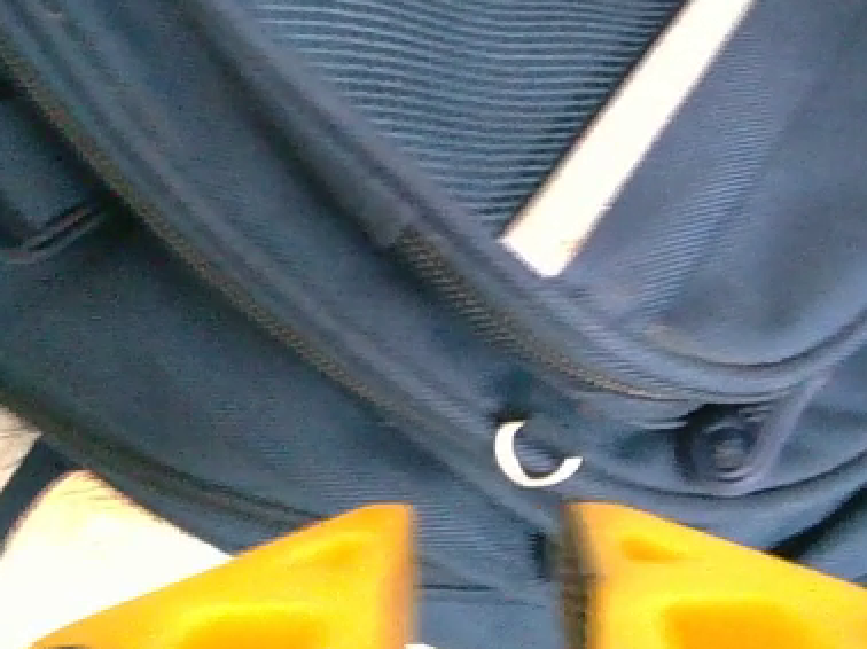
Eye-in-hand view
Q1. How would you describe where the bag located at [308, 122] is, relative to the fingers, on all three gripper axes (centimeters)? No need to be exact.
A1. left 3 cm, then up 3 cm, then forward 5 cm

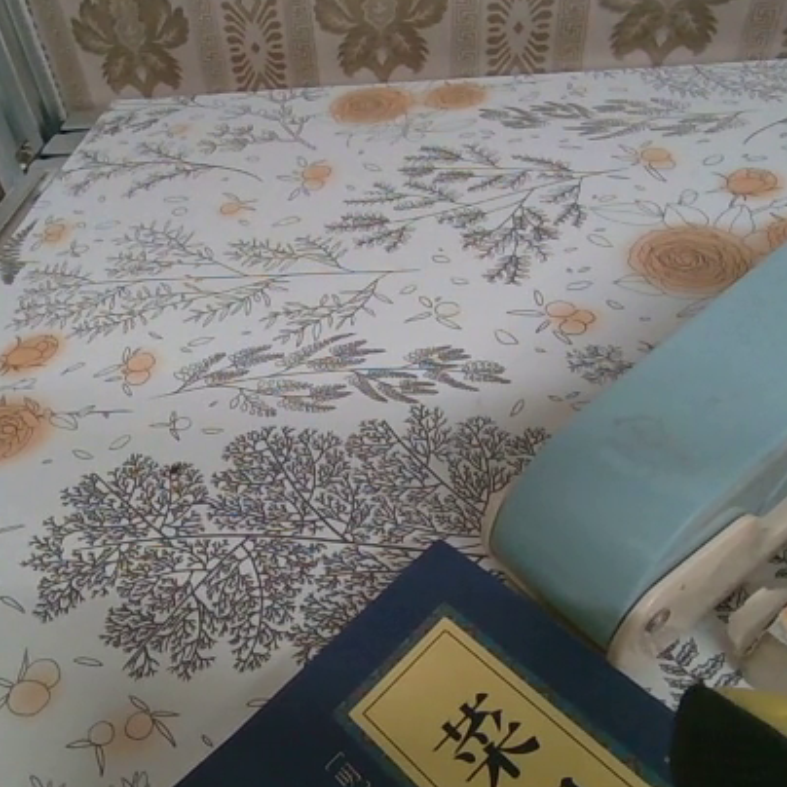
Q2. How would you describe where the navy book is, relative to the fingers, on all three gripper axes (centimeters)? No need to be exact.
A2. right 3 cm, then down 5 cm, then forward 4 cm

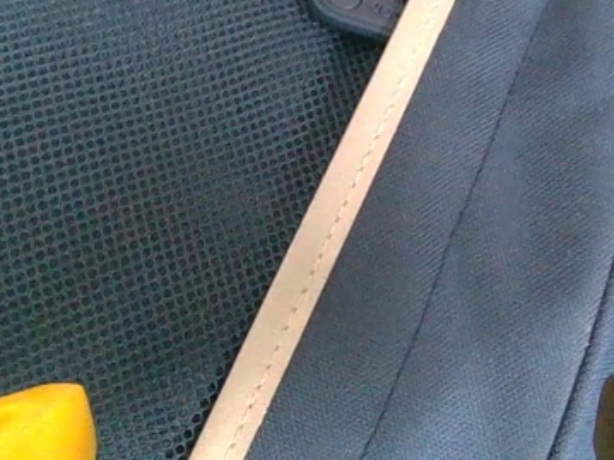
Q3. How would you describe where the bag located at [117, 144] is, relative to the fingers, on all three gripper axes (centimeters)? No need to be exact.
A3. left 5 cm, then up 2 cm, then forward 5 cm

